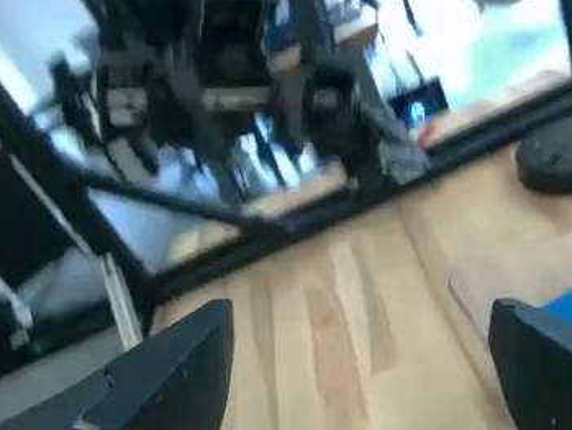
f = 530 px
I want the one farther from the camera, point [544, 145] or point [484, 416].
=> Given point [544, 145] and point [484, 416], the farther one from the lens is point [544, 145].
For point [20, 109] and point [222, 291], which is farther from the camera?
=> As for point [20, 109] and point [222, 291], the farther away is point [222, 291].
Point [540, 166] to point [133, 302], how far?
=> A string stretched from point [540, 166] to point [133, 302] would measure 55.1 cm.
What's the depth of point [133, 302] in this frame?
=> The depth at point [133, 302] is 75.4 cm.
